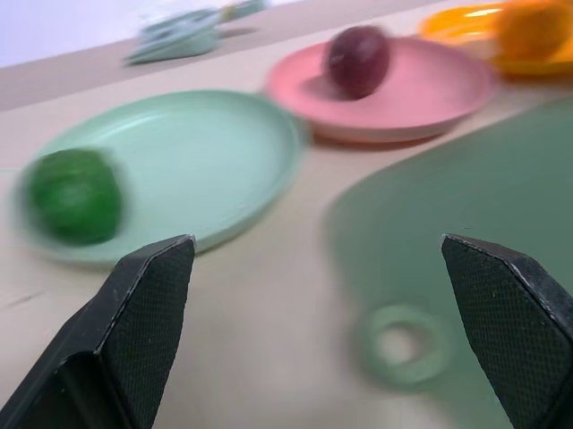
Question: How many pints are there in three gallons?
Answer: 24 pints

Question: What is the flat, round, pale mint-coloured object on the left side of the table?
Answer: It is a plate.

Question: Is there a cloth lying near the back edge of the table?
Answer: Yes, there is.

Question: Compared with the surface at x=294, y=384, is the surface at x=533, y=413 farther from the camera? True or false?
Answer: false

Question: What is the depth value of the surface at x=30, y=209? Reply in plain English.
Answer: From the lens, the surface at x=30, y=209 is about 200mm away.

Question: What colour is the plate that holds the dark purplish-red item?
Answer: That plate is pink.

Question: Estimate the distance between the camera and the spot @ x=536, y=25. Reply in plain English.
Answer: Seen from the camera, the spot @ x=536, y=25 lies at a depth of 315mm.

